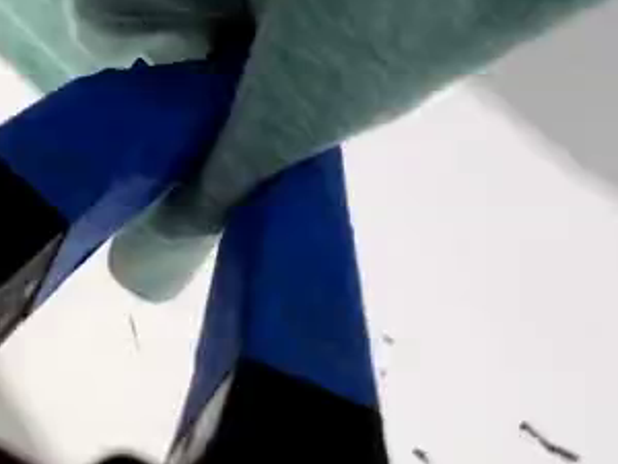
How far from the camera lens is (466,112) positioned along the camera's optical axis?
0.491 ft

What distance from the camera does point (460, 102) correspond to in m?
0.149

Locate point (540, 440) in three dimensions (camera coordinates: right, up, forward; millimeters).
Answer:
(39, -35, 179)

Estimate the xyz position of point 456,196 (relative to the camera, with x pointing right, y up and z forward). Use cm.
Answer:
(2.3, 0.6, 15.9)

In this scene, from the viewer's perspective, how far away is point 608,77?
13.4 centimetres

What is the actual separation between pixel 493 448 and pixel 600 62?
0.080 m

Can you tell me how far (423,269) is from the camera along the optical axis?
0.172 metres

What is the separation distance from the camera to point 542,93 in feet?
0.460

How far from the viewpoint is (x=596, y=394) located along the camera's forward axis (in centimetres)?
16.4

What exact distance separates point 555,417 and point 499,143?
0.050 m

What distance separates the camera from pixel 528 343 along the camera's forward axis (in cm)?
16.7

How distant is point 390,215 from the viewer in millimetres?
170

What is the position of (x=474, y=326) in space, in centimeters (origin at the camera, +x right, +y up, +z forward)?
(2.7, -1.6, 17.2)

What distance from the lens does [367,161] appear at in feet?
0.547
